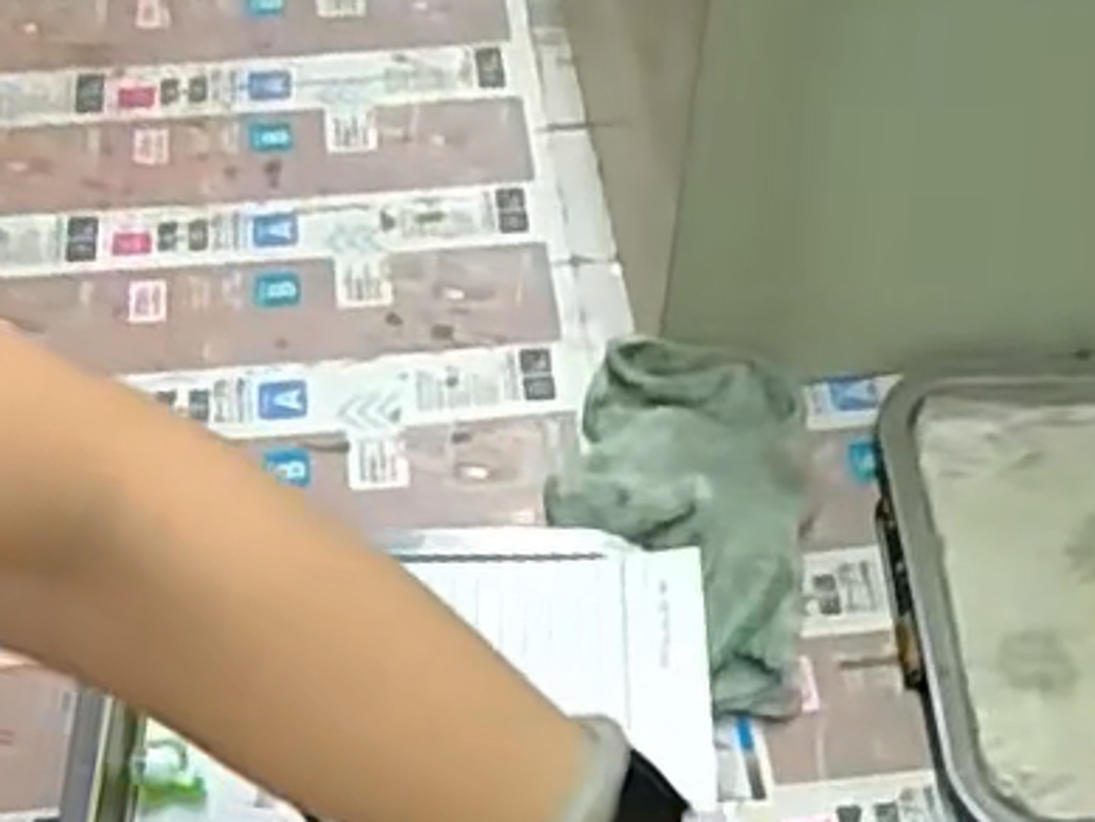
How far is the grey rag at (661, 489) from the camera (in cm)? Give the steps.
Endpoints: (714, 354), (716, 715)
Real size: about 13.7 cm
Size in the image = sqrt((716 - 714)^2 + (715 - 354)^2) = 361 px
Focal length: about 1570 px
Distance = focal length * real size / size in the image = 1570 * 13.7 / 361 = 59.6 cm
